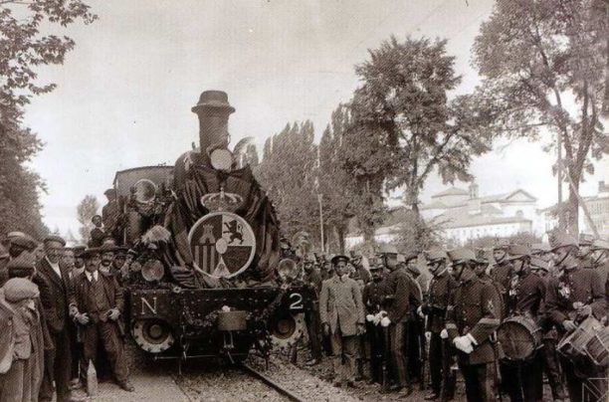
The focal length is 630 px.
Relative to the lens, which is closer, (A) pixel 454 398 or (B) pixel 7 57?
(A) pixel 454 398

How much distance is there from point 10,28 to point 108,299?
4577 millimetres

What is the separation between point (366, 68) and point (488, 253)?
20.1 meters

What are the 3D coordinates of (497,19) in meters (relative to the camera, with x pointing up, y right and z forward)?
(5.05, 5.35, 17.45)

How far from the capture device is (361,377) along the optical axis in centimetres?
912

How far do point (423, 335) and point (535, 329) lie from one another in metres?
2.56

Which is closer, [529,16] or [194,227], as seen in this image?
[194,227]

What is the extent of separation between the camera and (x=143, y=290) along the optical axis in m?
8.43

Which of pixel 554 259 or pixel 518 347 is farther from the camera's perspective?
pixel 554 259

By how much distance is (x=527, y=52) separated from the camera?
1717 centimetres

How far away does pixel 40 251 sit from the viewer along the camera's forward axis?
901cm

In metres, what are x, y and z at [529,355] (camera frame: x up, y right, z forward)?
(-1.58, 2.30, 6.39)

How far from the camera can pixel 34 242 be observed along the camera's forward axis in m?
6.55

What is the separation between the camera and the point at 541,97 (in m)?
18.3

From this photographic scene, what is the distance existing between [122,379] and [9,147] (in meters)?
7.48

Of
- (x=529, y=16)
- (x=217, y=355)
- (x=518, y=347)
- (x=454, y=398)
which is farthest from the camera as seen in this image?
(x=529, y=16)

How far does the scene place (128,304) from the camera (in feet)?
28.0

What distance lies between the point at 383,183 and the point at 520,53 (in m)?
17.0

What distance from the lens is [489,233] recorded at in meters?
77.8

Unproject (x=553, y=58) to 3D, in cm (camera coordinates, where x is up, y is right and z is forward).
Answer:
(376, 657, 1655)

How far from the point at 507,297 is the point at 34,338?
5967 mm

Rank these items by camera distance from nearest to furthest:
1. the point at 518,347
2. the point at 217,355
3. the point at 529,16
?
the point at 518,347 < the point at 217,355 < the point at 529,16

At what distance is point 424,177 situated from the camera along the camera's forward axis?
34.2 m
